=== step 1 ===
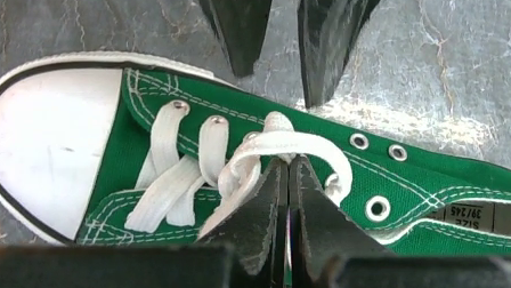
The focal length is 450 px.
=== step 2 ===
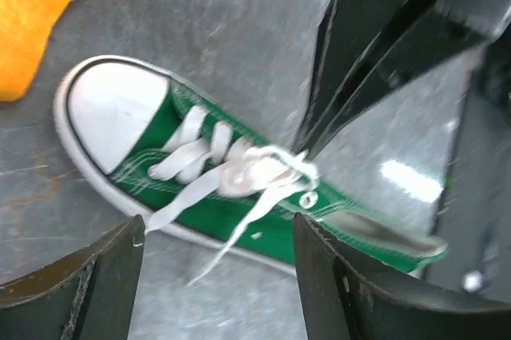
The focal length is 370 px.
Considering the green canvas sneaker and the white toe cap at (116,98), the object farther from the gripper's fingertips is the white toe cap.
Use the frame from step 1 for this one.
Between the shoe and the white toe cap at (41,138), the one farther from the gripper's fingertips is the white toe cap.
